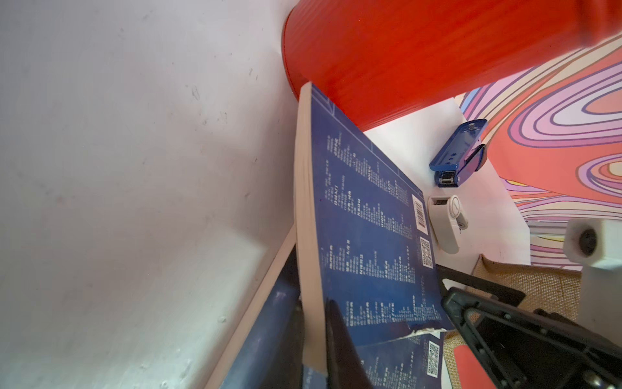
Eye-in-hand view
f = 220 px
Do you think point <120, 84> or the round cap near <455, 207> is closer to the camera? Point <120, 84>.
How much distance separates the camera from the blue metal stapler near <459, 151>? 29.3 cm.
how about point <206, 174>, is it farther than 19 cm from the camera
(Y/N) N.
